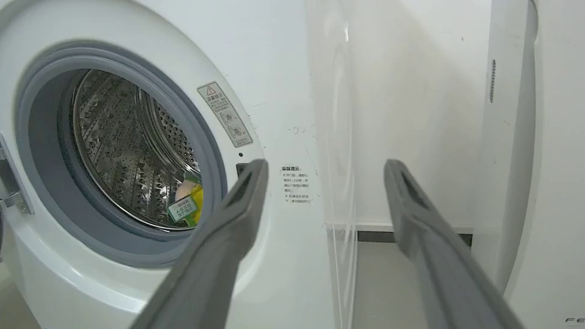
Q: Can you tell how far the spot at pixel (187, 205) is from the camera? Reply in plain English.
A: The distance from the camera to the spot at pixel (187, 205) is 60.5 centimeters.
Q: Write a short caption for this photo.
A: Gripper beside an open front-loading washer
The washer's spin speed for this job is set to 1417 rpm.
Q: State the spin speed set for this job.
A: The spin speed is set to 1417 rpm.
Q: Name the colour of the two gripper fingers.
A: Grey
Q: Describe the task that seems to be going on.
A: A gripper seems to be loading or unloading a front-loading washing machine.
